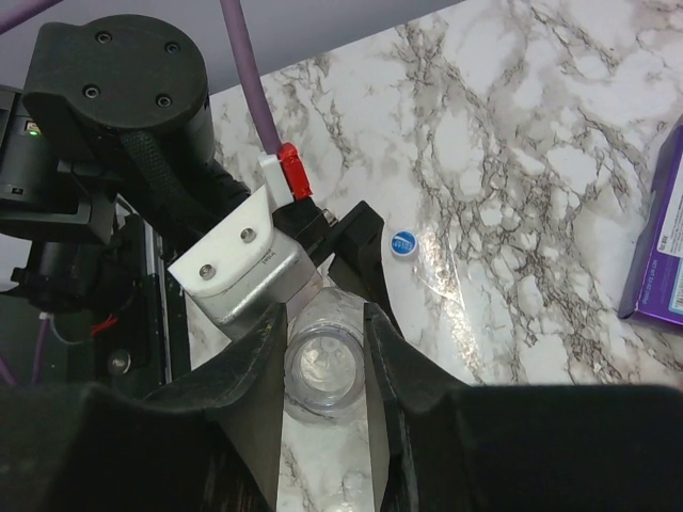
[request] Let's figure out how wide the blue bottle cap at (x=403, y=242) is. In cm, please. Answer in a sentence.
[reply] To grasp the blue bottle cap at (x=403, y=242), the gripper must open about 2.7cm.
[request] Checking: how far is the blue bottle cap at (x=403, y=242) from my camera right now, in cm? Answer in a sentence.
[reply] The distance from the camera to the blue bottle cap at (x=403, y=242) is 43.5cm.
